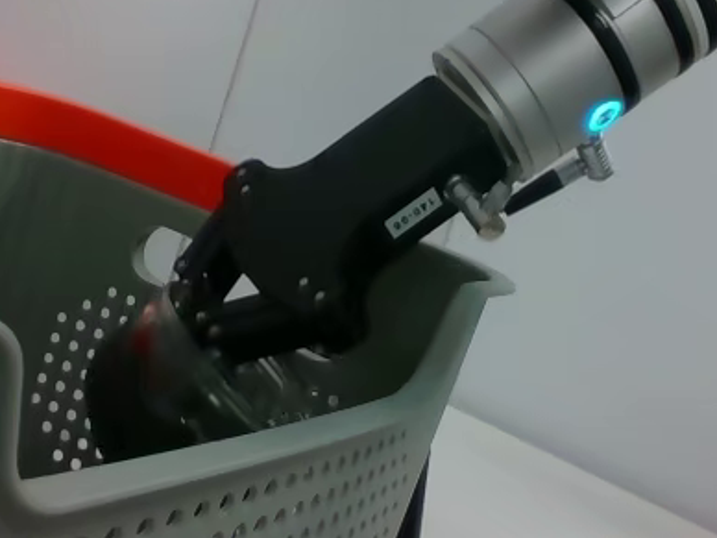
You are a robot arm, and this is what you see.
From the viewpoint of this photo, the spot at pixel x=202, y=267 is 42.0 cm away.
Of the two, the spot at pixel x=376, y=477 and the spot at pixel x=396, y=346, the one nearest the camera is the spot at pixel x=376, y=477.
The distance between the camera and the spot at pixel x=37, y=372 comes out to 51.6 cm.
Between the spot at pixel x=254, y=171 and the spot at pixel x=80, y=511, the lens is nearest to the spot at pixel x=80, y=511.
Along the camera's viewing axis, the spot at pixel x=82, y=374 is 51.1 cm out.
